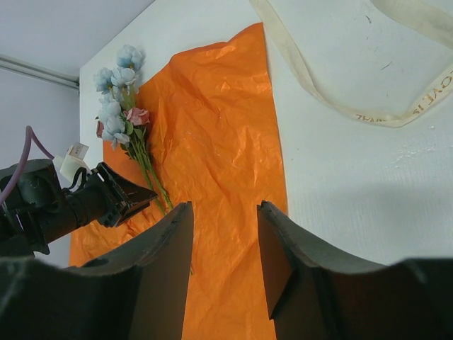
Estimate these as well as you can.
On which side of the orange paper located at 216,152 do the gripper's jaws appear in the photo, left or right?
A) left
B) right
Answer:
B)
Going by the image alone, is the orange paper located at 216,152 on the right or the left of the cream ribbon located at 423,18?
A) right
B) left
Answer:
B)
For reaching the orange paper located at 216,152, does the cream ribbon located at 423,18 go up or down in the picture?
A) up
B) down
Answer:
B)
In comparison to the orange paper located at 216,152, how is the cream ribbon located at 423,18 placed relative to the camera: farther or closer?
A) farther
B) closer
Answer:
B)
